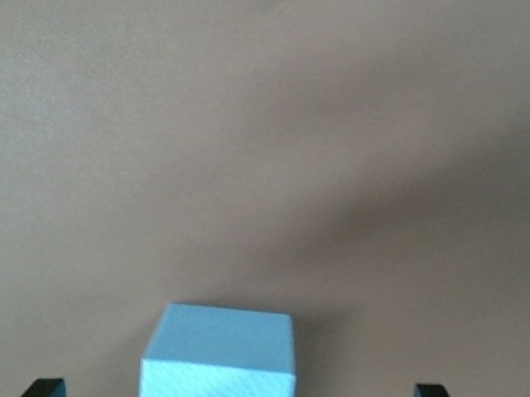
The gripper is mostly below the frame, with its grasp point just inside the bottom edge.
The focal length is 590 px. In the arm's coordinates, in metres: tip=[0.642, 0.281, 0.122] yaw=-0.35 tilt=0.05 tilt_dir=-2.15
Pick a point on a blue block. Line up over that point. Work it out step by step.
Blue block: at (217, 367)
Where the gripper would land: (261, 262)
Gap right in the picture ≈ -0.016 m
Gap up in the picture ≈ -0.022 m
Picture right, in the arm's axes = (cos(yaw), sin(yaw)) = (cos(-0.35), sin(-0.35)) = (0.939, -0.343)
Picture up, in the arm's axes = (-sin(yaw), cos(yaw)) = (0.343, 0.939)
Move = gap right · picture right + gap up · picture up = -0.016 · (0.939, -0.343) + (-0.022) · (0.343, 0.939) = (-0.023, -0.015) m
New position = tip + move = (0.642, 0.281) + (-0.023, -0.015) = (0.619, 0.266) m
Distance to move = √((-0.023)² + (-0.015)²) = 0.027 m
Lined up before the move (within 0.02 m)? 0.027 ≥ 0.02, so no
